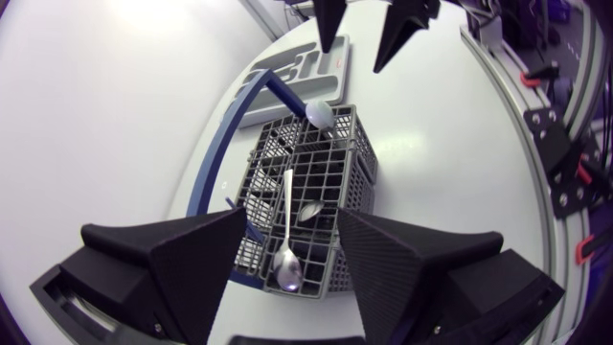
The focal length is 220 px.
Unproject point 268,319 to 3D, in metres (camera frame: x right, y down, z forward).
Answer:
(-0.045, 0.254, 0.267)

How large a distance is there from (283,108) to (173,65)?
0.563m

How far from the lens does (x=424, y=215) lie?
245 mm

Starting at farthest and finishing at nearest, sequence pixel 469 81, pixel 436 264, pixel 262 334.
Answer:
pixel 469 81
pixel 262 334
pixel 436 264

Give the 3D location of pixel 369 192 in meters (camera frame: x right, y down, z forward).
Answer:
(0.095, 0.048, 0.275)

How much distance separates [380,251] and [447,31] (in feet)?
1.937

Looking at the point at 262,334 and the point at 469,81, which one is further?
the point at 469,81

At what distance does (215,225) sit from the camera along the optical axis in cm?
7.3

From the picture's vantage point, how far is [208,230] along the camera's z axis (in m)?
0.068

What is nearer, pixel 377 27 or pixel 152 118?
pixel 377 27

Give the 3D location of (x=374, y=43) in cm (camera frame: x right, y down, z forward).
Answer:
(20.6, -30.3, 50.3)

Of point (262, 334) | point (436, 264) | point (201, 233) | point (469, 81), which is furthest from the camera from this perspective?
point (469, 81)

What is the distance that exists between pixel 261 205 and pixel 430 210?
0.721 ft

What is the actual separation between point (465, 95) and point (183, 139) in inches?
32.83

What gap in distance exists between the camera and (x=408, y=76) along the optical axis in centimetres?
38.2

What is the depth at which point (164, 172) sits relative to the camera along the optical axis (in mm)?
632

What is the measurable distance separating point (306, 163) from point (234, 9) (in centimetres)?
120.5

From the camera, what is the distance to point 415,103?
0.343 metres

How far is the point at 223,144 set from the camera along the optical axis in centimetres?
16.4

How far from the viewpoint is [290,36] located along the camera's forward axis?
2.786 ft

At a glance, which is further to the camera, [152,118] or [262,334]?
[152,118]

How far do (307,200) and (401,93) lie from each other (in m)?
0.297

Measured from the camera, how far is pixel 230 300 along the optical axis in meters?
0.318
